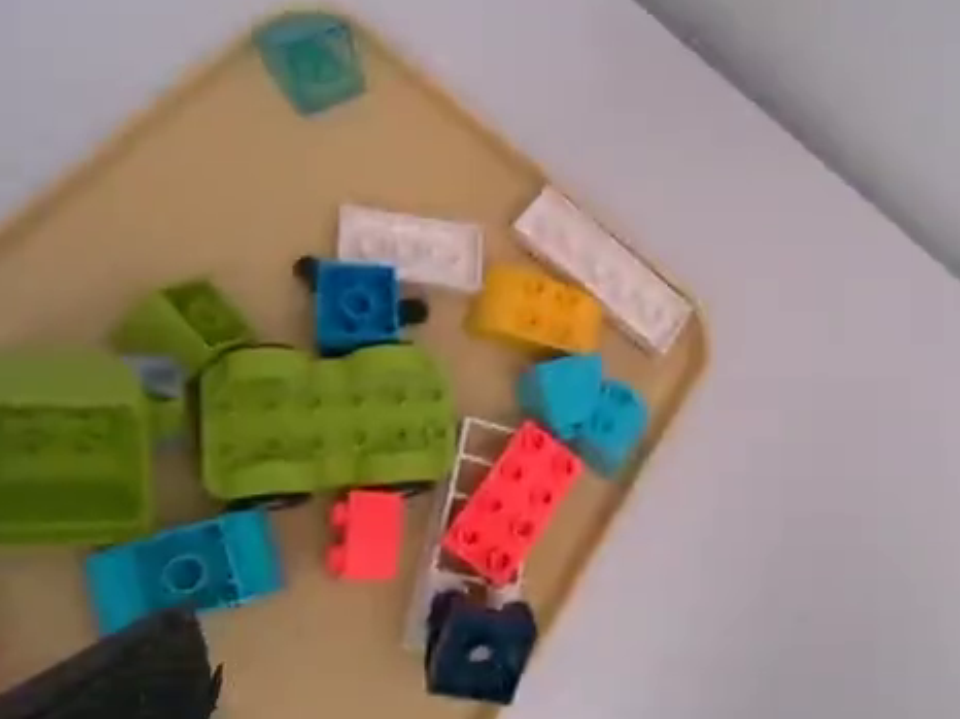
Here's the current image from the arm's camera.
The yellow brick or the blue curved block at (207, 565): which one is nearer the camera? The blue curved block.
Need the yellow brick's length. 58 mm.
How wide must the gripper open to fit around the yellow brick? 31 mm.
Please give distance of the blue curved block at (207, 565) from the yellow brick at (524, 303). 166 mm.
